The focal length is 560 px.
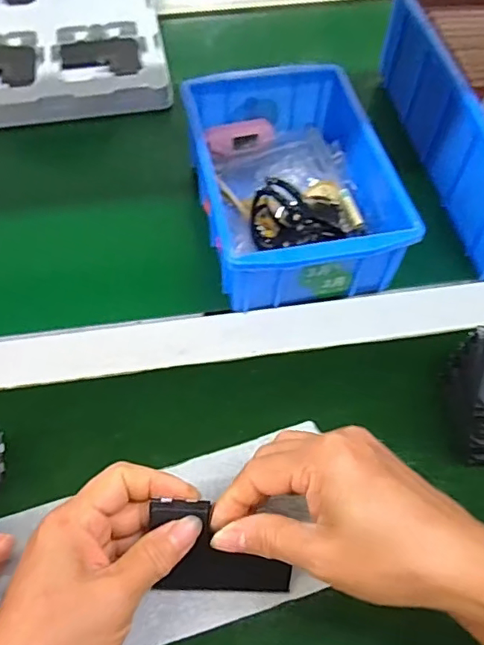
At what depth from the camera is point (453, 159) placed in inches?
18.32

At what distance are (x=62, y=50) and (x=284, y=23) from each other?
0.769ft

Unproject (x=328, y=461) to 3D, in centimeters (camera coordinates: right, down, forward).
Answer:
(3.7, 6.1, 23.5)

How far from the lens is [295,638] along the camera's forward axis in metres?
0.282

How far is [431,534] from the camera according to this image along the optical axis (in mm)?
219

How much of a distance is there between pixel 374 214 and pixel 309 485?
0.271 meters

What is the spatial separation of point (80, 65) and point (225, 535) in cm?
49.4

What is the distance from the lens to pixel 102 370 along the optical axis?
0.380 metres

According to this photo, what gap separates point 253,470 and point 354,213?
25.7 centimetres

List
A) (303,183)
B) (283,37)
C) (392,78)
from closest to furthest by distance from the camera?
1. (303,183)
2. (392,78)
3. (283,37)

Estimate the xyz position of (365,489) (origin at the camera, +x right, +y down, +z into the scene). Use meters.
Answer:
(0.051, 0.070, 0.226)

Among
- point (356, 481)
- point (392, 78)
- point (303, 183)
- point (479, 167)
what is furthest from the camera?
point (392, 78)

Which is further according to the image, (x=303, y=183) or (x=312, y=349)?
(x=303, y=183)

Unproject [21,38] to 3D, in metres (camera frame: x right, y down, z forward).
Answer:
(-0.221, -0.278, 0.593)

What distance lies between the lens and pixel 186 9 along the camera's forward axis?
65.3 cm

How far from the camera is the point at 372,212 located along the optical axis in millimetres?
453

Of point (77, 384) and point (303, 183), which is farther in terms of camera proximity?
point (303, 183)

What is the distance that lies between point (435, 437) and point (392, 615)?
117mm

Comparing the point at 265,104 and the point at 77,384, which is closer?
the point at 77,384

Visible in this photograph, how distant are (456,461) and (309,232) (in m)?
0.182

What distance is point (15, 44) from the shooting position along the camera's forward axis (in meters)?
0.590

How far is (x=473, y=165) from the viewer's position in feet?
1.438

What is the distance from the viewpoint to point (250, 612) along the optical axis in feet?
0.950
